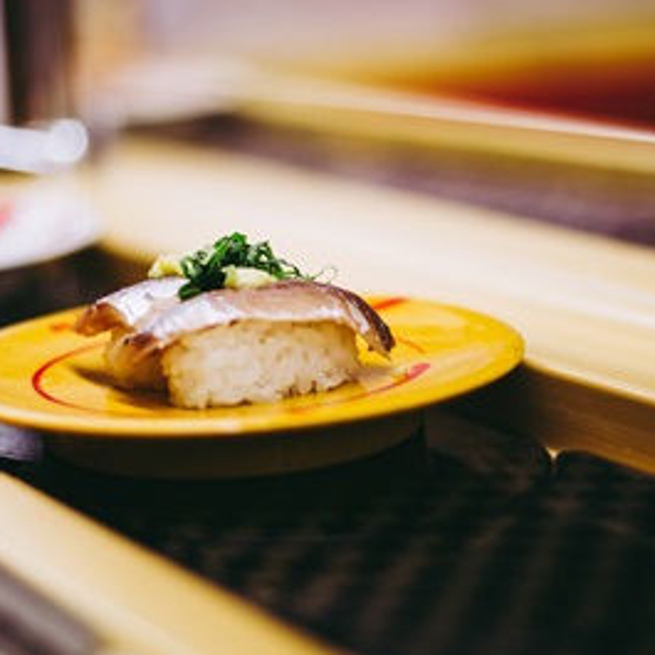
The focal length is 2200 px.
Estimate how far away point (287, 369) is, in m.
0.553
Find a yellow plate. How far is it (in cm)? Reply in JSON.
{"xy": [221, 436], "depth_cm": 53.3}
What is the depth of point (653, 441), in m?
0.561
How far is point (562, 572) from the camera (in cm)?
50.7
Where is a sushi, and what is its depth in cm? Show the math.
Position in the image: (233, 329)
Edge pixels: (75, 327), (391, 332)
Size in the image = √((391 − 75)² + (332 − 327)²) = 316 px
Actual size ≈ 8.0 cm
Distance = focal length × actual size / size in the image = 2200 × 8.0 / 316 = 55.7 cm
